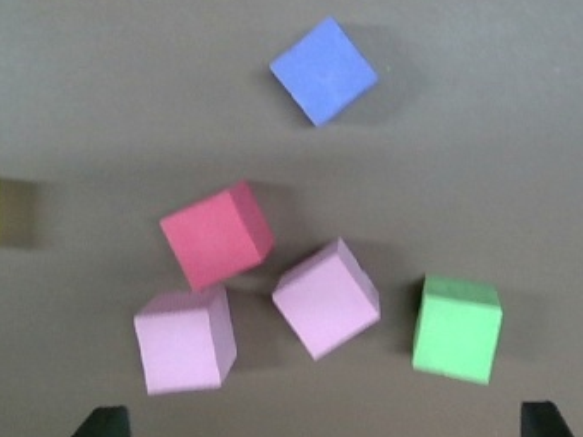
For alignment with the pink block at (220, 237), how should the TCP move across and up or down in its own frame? 0.100 metres left; 0.030 metres down
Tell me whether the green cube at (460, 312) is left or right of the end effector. right
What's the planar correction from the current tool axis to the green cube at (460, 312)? 0.083 metres right; 0.089 metres down
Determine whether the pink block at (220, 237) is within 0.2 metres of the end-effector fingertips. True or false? false
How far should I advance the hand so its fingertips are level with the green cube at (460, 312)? approx. 0.337 metres
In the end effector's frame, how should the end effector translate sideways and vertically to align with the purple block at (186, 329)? 0.128 metres left; 0.102 metres down
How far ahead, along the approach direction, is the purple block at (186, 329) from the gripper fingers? approx. 0.337 metres
